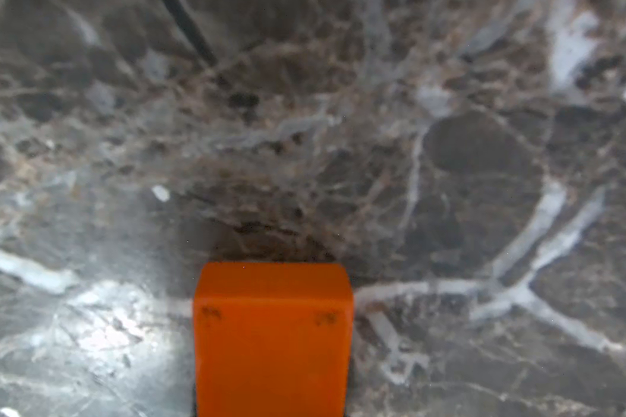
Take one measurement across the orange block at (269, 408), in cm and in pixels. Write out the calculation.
True size ~ 2.8 cm
Opposite edges: (197, 408), (343, 408)
Size in the image = 343 - 197 = 146 px
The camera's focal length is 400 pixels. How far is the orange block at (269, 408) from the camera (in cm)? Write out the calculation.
Depth = focal length * true size / size in the image = 400 * 2.8 / 146 = 7.7 cm
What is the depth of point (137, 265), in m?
0.085
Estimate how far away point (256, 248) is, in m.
0.084
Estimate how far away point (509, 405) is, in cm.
10.0
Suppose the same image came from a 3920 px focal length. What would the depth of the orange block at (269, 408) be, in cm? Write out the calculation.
Depth = focal length * true size / size in the image = 3920 * 2.8 / 146 = 75.2 cm
